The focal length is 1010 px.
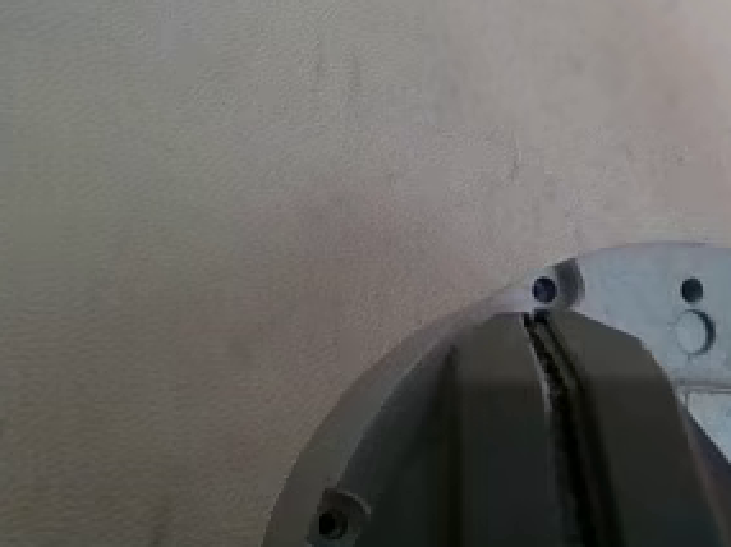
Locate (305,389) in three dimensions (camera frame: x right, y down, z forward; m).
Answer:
(-0.008, 0.016, 0.141)

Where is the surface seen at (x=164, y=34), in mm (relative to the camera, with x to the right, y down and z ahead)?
(-28, -34, 144)

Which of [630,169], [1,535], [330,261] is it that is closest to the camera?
[1,535]

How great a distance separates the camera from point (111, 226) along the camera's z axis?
0.424 feet

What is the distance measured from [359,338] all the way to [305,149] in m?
0.03

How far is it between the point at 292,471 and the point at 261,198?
0.04 m

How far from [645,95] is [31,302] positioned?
0.15 metres

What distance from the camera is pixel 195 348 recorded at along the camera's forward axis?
132 mm

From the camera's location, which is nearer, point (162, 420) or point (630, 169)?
point (162, 420)

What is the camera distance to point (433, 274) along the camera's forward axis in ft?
0.54

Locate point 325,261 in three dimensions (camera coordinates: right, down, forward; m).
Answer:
(-0.006, -0.002, 0.151)

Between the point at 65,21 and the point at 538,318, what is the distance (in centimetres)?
7.8

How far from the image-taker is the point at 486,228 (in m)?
0.18

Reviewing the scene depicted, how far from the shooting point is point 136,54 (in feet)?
0.46

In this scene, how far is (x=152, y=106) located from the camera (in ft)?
0.46

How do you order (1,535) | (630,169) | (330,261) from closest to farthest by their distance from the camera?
(1,535) < (330,261) < (630,169)

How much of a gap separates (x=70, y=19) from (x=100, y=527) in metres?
0.07

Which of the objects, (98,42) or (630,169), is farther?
(630,169)

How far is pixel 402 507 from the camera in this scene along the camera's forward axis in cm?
6.9

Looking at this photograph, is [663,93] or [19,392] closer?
[19,392]

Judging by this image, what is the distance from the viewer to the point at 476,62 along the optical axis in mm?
190

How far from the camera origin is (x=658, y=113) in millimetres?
227
